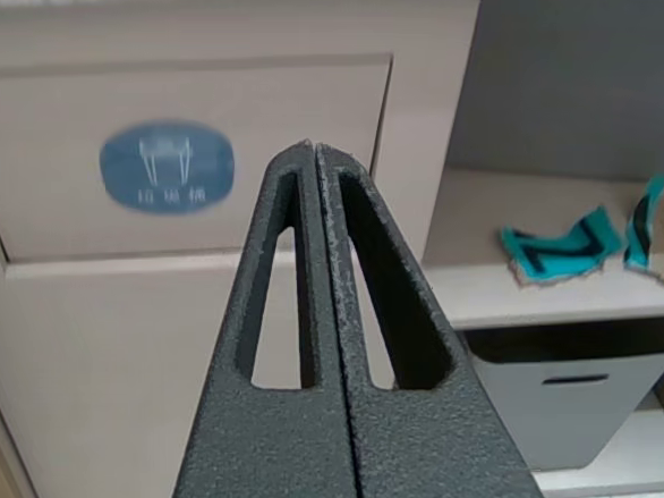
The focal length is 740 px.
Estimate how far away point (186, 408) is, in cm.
77.7
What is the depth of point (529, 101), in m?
0.802
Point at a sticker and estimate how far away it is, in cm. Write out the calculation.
Position in the image: (167, 159)
Edge pixels: (100, 167), (233, 167)
Span in the image = 233 - 100 = 133 px
True span: about 10.0 cm
Depth = focal length * true span / span in the image = 740 * 10.0 / 133 = 55.6 cm
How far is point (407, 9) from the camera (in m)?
0.470
